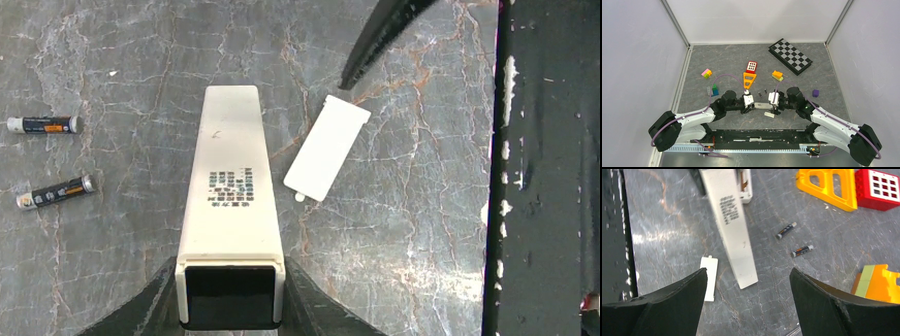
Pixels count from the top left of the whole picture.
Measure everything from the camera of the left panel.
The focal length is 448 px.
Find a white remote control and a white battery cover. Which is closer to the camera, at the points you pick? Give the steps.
White remote control: at (231, 195), depth ≈ 14.6 cm
White battery cover: at (326, 147), depth ≈ 24.5 cm
Depths: 14.6 < 24.5
Closer to the camera: white remote control
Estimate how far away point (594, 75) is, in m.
0.250
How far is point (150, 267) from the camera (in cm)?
23.5
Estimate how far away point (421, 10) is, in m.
0.139
